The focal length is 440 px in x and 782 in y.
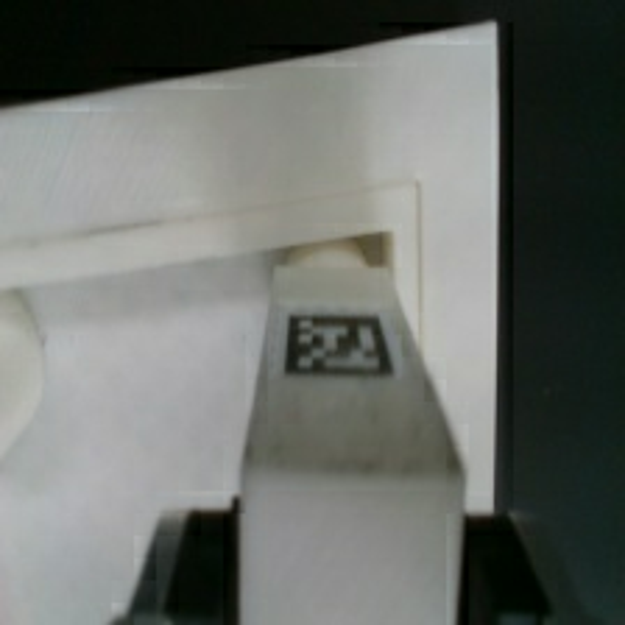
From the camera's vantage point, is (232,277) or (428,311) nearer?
(428,311)

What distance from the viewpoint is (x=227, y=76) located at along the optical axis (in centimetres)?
11.1

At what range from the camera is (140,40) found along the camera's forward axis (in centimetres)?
13.8

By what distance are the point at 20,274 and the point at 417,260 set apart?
0.355 ft

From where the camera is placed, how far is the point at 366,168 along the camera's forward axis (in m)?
0.12

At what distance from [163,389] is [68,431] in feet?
0.12

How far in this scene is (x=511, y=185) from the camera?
0.14 m

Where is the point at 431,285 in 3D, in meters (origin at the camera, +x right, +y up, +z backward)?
(0.031, 0.003, -0.121)

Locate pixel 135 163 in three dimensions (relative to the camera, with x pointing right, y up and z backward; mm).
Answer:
(-47, 21, -115)

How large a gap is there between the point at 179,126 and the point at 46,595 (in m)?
0.13

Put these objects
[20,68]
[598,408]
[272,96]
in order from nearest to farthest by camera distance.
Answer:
[272,96] < [20,68] < [598,408]

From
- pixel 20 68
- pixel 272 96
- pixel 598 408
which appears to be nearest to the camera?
pixel 272 96

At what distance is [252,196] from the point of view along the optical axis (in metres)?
0.12

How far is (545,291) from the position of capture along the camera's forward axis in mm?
151

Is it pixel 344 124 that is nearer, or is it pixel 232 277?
pixel 344 124

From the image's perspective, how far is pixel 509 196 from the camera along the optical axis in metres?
0.15

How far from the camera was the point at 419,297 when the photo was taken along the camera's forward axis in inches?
4.78

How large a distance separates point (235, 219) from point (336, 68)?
0.113ft

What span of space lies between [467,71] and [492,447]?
0.06 m

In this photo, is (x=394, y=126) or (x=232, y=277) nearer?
(x=394, y=126)

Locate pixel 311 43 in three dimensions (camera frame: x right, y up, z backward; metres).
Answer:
(-0.002, 0.046, -0.138)

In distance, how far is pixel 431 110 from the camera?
11.3cm

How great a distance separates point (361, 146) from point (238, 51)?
49 millimetres
